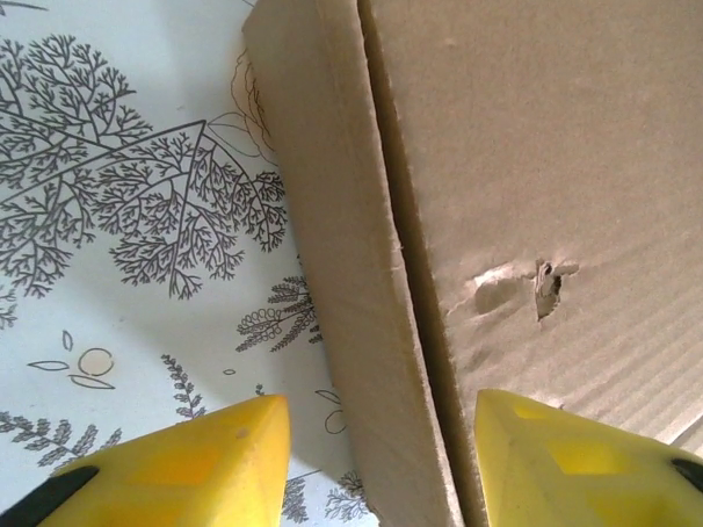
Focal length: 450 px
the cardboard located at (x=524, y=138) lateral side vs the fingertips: right
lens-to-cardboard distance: 105 mm
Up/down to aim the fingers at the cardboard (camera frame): up
